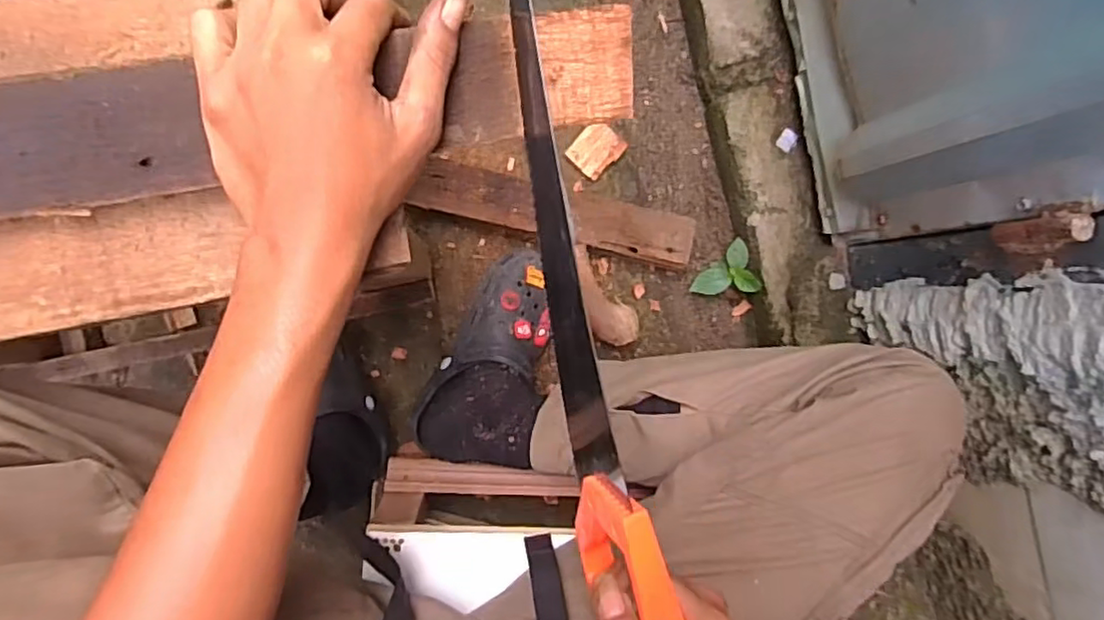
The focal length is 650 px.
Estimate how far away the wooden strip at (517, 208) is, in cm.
75.4
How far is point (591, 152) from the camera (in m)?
0.79
